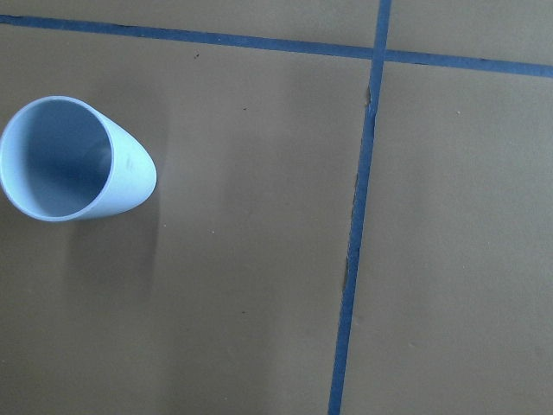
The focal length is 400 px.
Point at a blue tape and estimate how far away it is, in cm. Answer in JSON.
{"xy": [177, 35], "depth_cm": 35.7}
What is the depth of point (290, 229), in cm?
34.4
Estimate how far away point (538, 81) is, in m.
0.336
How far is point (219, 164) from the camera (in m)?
0.350
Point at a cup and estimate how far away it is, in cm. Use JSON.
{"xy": [72, 166], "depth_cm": 32.8}
